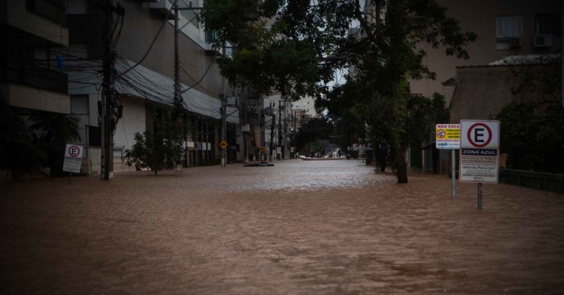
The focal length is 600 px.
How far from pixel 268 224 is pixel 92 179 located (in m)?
22.0

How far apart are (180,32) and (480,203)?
4761cm

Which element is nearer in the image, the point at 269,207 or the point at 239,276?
the point at 239,276

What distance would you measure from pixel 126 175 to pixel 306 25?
18140 mm

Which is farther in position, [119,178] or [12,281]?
[119,178]

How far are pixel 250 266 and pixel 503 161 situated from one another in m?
20.3

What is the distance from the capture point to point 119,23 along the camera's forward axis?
42250mm

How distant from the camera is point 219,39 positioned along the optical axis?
21.3 metres

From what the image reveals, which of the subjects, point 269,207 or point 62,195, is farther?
point 62,195

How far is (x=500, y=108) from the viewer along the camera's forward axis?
29531 mm

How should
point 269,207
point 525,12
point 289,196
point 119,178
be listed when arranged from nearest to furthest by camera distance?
point 269,207 → point 289,196 → point 119,178 → point 525,12

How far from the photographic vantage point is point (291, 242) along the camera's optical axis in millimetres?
8398

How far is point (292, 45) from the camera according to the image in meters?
20.3

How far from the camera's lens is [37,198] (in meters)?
16.9

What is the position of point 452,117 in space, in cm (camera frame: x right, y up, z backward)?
(862, 150, -3027)

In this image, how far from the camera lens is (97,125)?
40.3 meters

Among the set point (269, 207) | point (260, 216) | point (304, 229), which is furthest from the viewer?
point (269, 207)

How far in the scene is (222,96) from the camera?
63.8m

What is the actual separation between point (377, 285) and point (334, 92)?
65.5ft

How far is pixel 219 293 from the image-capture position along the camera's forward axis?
5418 millimetres

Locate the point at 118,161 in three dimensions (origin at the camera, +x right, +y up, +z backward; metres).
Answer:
(-11.87, -1.00, -43.38)

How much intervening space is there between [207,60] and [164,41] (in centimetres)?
1691

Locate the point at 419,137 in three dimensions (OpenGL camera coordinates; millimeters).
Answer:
(8026, 579, -34969)
